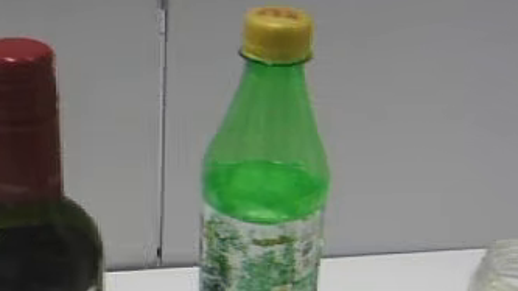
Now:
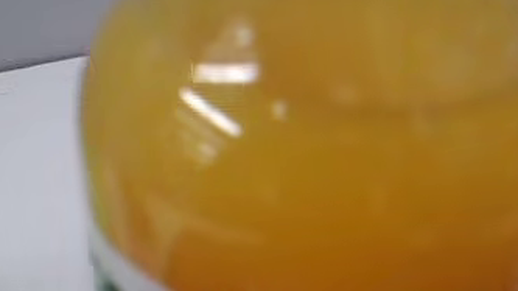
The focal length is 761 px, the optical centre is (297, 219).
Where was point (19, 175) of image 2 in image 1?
out of view
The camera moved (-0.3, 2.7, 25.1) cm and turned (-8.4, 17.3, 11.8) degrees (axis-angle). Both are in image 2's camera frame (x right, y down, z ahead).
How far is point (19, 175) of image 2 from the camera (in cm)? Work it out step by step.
Match in image 1: out of view, so can't triangulate
Depth by eye ≈ 29.1 cm
